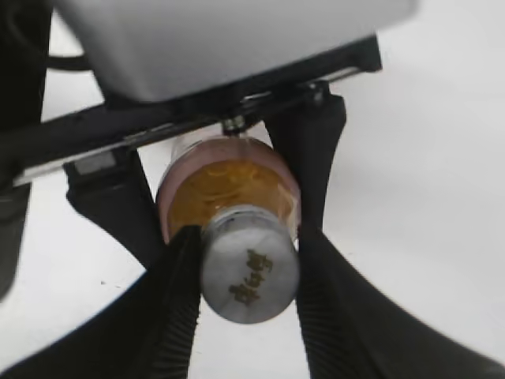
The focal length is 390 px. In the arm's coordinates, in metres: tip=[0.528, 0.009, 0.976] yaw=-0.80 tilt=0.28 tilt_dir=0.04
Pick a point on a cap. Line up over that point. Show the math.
Cap: pixel (250, 274)
Where the gripper would land: (250, 256)
Gap right in the picture ≈ -0.004 m
Gap up in the picture ≈ 0.003 m
Picture right, in the arm's axes = (cos(yaw), sin(yaw)) = (cos(-0.80), sin(-0.80)) = (0.697, -0.717)
Picture up, in the arm's axes = (-sin(yaw), cos(yaw)) = (0.717, 0.697)
Move = gap right × picture right + gap up × picture up = -0.004 × (0.697, -0.717) + 0.003 × (0.717, 0.697) = (-0.001, 0.005) m
New position = tip + move = (0.528, 0.009) + (-0.001, 0.005) = (0.527, 0.014) m
Length of the move = √((-0.001)² + 0.005²) = 0.005 m
Lined up before the move (within 0.02 m)? 0.005 < 0.02, so yes
